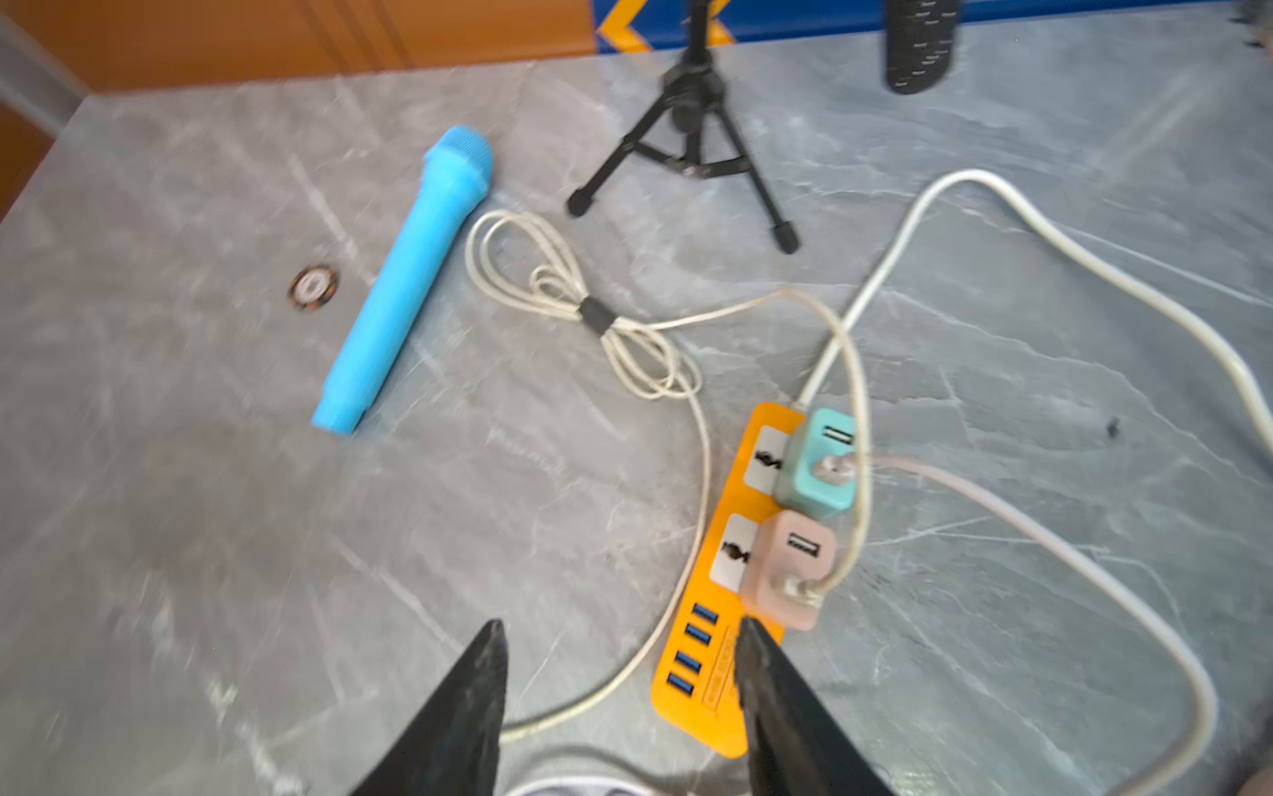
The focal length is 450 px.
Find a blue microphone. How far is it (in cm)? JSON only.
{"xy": [457, 161], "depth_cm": 33.3}
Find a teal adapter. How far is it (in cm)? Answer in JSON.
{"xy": [815, 487], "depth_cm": 19.1}
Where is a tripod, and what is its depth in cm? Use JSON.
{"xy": [691, 95], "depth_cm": 27.2}
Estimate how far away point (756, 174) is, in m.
0.298
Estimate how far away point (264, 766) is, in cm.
24.4
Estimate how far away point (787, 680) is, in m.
0.075
